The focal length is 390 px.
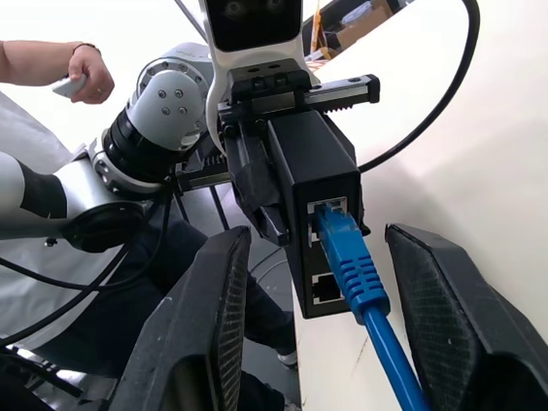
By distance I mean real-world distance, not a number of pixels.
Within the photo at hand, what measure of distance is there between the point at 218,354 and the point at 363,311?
4.3cm

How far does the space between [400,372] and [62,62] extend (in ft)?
2.78

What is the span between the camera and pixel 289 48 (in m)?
0.17

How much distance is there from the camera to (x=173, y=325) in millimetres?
64

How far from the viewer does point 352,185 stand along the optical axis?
0.12 meters

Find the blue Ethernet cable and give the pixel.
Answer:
(352, 266)

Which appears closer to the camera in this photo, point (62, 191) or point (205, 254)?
point (205, 254)

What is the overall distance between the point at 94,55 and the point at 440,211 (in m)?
0.69

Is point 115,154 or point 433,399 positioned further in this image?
point 115,154

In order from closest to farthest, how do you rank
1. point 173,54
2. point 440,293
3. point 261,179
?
point 440,293 < point 261,179 < point 173,54

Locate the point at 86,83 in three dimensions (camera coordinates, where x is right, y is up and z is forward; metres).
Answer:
(-0.339, 0.222, 0.695)

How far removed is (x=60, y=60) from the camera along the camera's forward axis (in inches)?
28.92

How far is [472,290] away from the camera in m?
0.07

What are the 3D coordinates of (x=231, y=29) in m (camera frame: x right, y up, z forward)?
(-0.017, 0.071, 0.153)

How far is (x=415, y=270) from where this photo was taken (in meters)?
0.08

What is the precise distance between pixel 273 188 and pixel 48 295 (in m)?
0.58

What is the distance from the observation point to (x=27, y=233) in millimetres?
283

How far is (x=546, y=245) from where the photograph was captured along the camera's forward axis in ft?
0.65
